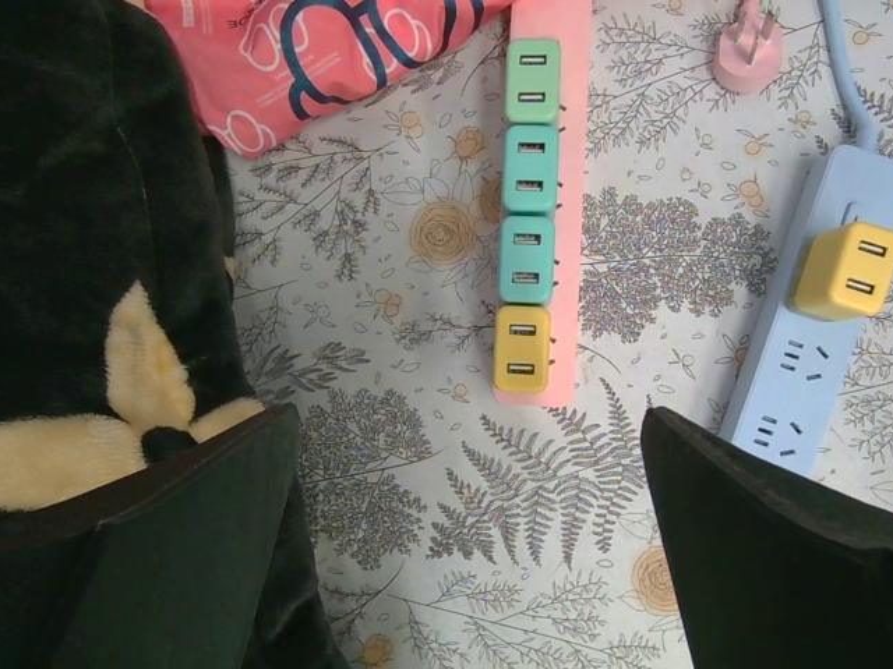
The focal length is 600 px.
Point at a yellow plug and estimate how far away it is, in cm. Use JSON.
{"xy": [844, 269], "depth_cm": 26.7}
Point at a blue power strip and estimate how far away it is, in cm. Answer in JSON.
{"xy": [793, 363], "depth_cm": 31.2}
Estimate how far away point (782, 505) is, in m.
0.09
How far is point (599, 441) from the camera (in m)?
0.34
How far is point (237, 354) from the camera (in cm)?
27.6
